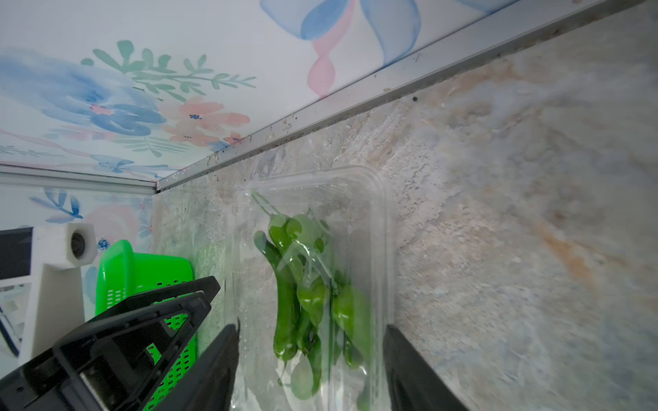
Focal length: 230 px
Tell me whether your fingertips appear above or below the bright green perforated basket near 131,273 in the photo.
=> Below
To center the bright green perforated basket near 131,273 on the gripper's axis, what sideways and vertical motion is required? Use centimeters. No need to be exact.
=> Left: 25 centimeters, then down: 13 centimeters
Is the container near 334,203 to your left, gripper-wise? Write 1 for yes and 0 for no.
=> 0
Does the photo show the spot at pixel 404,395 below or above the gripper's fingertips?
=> Below
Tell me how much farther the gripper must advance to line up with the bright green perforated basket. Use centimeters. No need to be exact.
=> 17 centimeters
